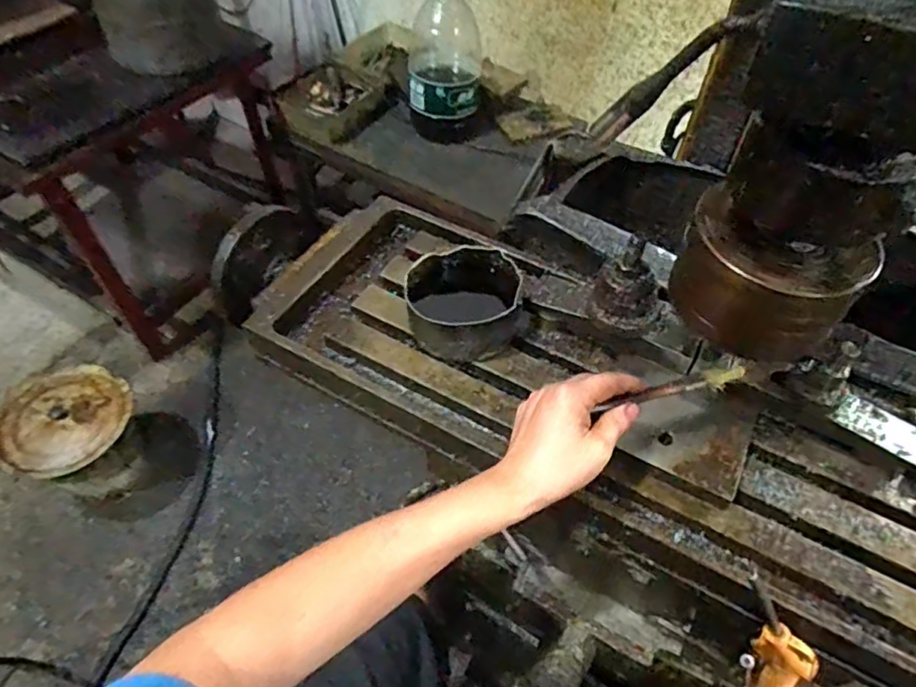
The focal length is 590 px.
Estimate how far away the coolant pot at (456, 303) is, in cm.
57.5
